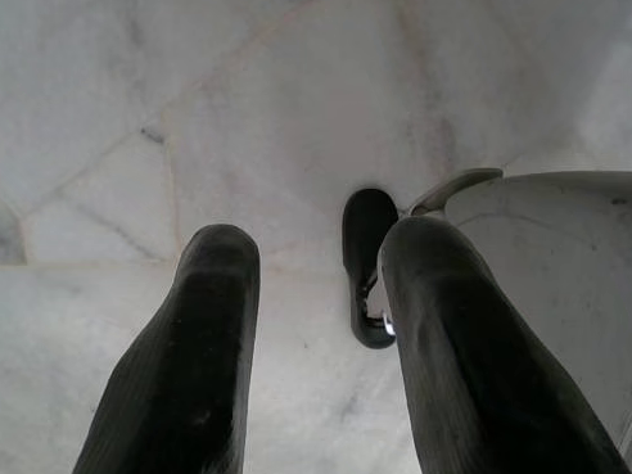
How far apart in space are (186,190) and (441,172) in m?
0.311

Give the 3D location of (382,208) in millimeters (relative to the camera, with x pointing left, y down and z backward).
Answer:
(-78, -34, -625)

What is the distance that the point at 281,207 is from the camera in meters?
0.633

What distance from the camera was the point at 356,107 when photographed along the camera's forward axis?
62.3cm

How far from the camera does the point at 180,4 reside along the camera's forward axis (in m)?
0.605

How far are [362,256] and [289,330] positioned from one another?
0.131 meters

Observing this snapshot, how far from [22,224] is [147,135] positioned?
0.194 m

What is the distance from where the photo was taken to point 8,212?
2.060 feet

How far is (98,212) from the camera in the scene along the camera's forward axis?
0.630 m

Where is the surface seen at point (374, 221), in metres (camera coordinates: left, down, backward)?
(-0.068, -0.019, -0.621)

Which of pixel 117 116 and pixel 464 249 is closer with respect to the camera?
pixel 464 249

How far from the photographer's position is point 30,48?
60.7cm

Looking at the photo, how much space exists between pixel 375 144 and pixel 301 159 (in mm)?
92

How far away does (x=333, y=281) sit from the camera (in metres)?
0.644

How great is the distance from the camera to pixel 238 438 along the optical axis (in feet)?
0.211

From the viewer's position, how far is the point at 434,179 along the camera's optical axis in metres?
0.636

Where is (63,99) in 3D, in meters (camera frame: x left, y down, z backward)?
(0.311, -0.169, -0.614)

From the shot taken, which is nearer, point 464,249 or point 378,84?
point 464,249

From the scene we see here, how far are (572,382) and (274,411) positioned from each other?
2.075 feet

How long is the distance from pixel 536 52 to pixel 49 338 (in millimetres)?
699

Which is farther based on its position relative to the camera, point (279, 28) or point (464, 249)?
point (279, 28)
